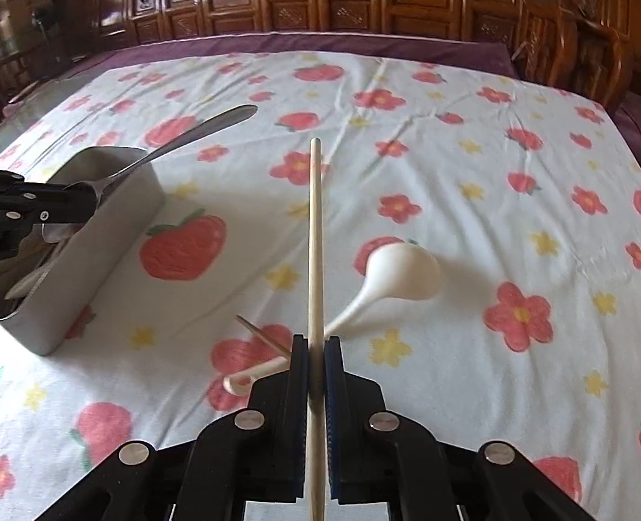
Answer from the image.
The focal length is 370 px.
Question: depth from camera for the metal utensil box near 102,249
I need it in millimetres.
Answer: The metal utensil box near 102,249 sits about 269 millimetres away.

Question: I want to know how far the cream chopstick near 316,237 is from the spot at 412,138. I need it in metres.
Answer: About 0.271 metres.

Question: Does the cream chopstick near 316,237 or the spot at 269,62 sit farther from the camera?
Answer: The spot at 269,62 lies farther out.

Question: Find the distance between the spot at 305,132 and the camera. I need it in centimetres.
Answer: Roughly 40.4 centimetres.

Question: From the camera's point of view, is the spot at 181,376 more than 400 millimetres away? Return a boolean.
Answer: False

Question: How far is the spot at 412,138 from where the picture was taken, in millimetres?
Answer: Depth: 385 millimetres.

